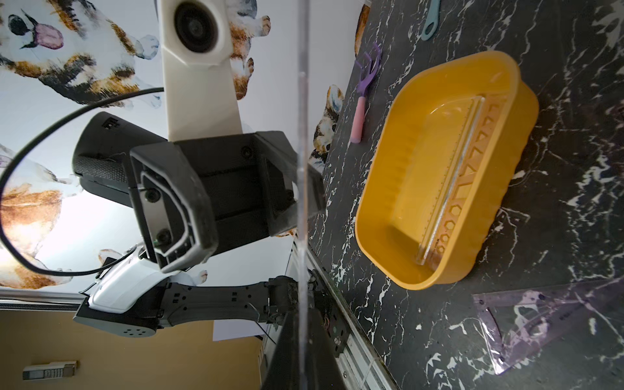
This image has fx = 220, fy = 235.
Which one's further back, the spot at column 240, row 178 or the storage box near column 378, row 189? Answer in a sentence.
Of the spot at column 240, row 178 and the storage box near column 378, row 189, the more remote from the camera is the storage box near column 378, row 189.
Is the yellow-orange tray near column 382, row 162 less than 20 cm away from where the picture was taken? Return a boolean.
false
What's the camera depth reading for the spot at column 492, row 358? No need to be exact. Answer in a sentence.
The spot at column 492, row 358 is at a depth of 22 cm.
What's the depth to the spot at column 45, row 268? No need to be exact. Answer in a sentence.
Along the camera's viewing axis, the spot at column 45, row 268 is 62 cm out.
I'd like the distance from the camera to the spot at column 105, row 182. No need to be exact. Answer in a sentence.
From the viewpoint of this photo, the spot at column 105, row 182 is 19 cm away.
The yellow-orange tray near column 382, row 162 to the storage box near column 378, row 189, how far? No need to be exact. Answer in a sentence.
distance from the yellow-orange tray near column 382, row 162 to the storage box near column 378, row 189 is roughly 4 cm
